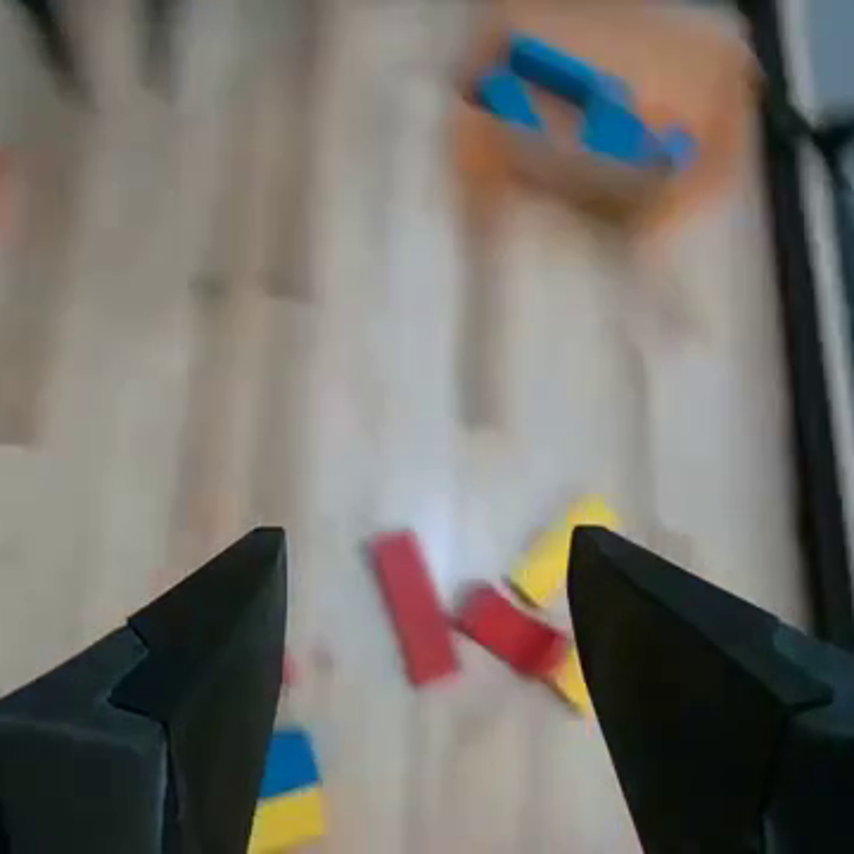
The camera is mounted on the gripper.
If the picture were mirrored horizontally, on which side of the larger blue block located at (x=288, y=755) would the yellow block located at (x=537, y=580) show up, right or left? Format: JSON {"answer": "left"}
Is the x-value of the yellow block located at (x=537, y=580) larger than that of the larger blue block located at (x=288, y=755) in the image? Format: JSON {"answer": "yes"}
